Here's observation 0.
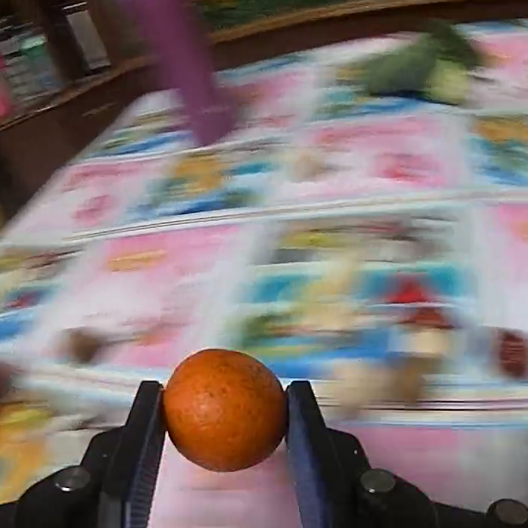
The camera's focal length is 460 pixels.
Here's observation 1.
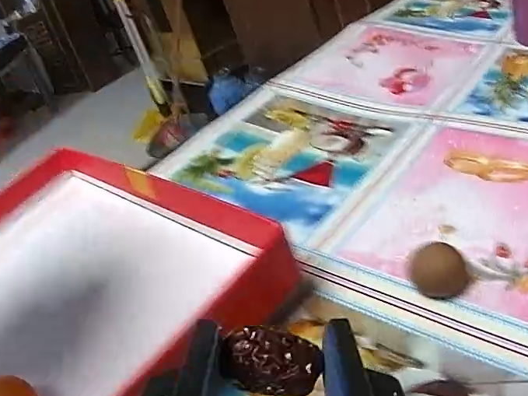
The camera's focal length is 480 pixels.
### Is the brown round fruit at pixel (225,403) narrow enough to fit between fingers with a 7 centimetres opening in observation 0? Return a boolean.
True

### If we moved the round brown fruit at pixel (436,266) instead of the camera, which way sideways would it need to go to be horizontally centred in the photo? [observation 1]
left

